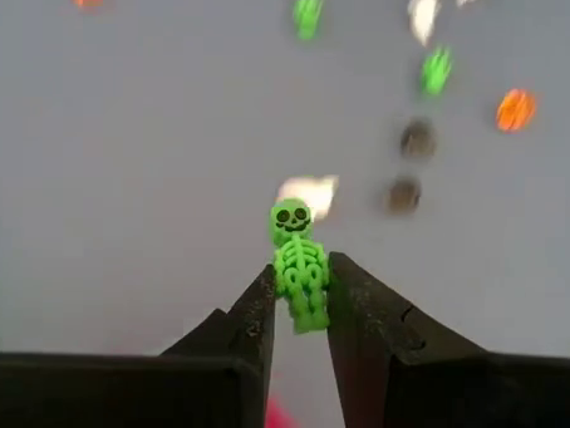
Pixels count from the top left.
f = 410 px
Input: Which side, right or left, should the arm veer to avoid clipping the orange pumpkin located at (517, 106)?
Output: Left
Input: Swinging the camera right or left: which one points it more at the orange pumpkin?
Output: Right
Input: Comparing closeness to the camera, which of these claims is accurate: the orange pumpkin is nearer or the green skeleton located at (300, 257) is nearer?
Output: The green skeleton is nearer
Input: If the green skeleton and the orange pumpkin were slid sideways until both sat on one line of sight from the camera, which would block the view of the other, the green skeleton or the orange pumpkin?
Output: The green skeleton
